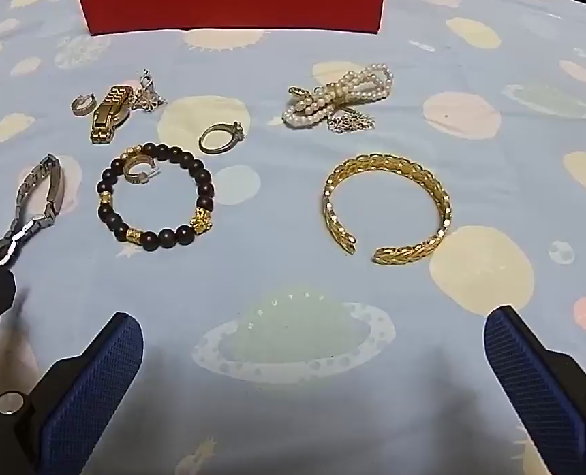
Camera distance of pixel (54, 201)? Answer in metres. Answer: 0.187
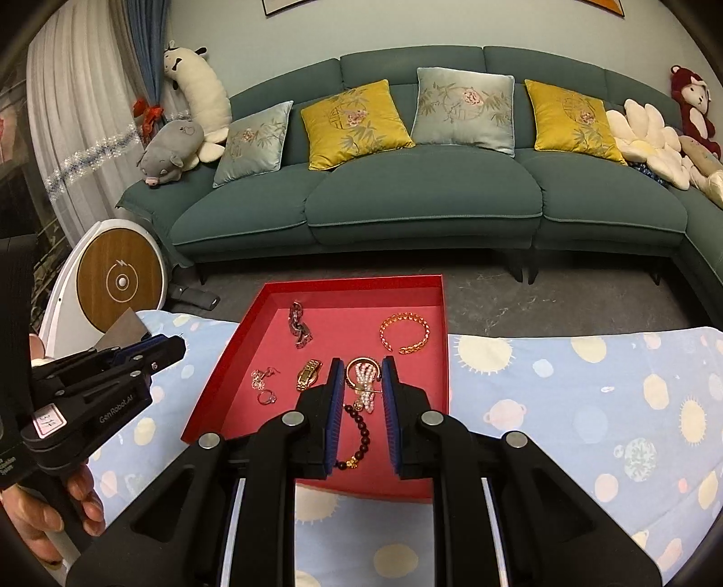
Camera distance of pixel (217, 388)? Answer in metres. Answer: 0.262
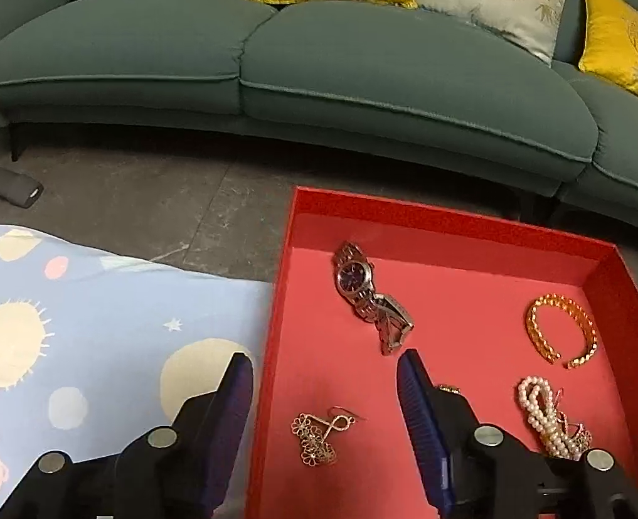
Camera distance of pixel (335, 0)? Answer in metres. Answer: 0.762
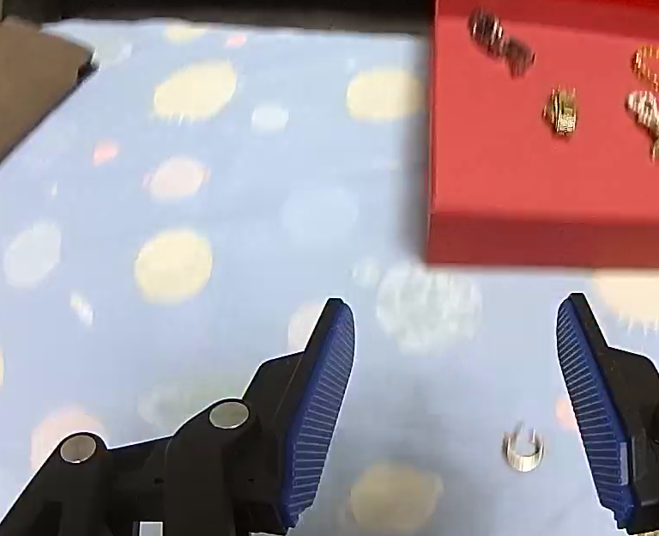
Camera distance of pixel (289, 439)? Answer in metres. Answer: 0.081
